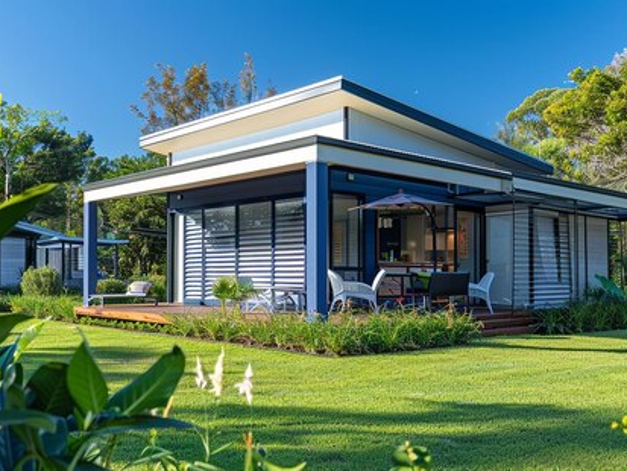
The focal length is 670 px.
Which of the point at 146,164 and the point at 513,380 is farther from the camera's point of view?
the point at 146,164

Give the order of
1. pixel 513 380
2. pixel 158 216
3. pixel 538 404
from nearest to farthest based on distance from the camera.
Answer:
pixel 538 404 → pixel 513 380 → pixel 158 216

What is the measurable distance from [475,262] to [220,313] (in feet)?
21.4

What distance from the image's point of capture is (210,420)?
15.5ft

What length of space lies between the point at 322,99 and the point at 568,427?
8756mm

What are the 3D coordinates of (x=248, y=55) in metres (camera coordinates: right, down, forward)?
(-3.47, -9.55, 35.48)

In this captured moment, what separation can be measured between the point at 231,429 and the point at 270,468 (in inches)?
126

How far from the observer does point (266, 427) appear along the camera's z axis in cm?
443

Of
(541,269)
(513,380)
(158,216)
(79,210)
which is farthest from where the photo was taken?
(79,210)

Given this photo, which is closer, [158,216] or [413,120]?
[413,120]

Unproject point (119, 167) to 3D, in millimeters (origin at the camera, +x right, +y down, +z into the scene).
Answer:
(-8901, -3094, 30446)

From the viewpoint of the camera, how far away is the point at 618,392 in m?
5.87

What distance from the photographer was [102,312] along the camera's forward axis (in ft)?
41.4

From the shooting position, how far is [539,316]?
39.8 ft

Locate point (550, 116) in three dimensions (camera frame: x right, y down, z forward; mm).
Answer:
(9032, -4551, 25862)

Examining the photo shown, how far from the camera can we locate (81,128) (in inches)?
1700

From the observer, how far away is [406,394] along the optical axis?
5677mm

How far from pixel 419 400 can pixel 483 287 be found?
7131 mm

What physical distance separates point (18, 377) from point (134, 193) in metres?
12.5

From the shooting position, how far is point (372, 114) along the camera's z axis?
1307 centimetres

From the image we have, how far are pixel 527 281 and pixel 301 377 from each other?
893cm

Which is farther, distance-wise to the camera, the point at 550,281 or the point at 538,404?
the point at 550,281

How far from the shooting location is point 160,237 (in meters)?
27.6
